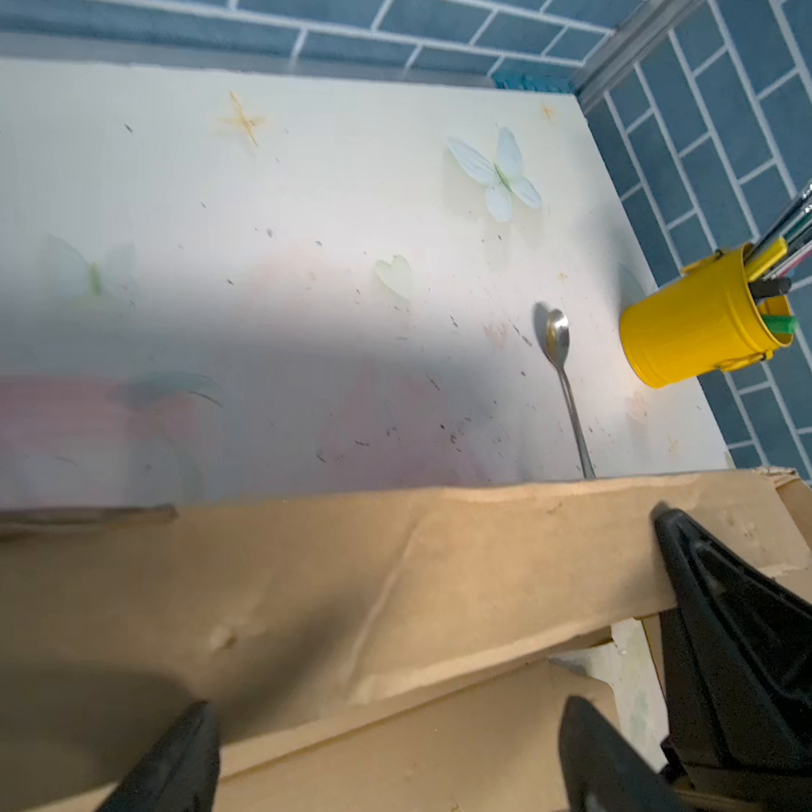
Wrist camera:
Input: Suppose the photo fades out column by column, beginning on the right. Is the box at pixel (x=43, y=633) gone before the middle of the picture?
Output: no
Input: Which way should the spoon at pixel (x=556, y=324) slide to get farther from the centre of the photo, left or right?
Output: right
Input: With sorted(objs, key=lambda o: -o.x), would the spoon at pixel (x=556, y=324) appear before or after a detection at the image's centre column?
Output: before
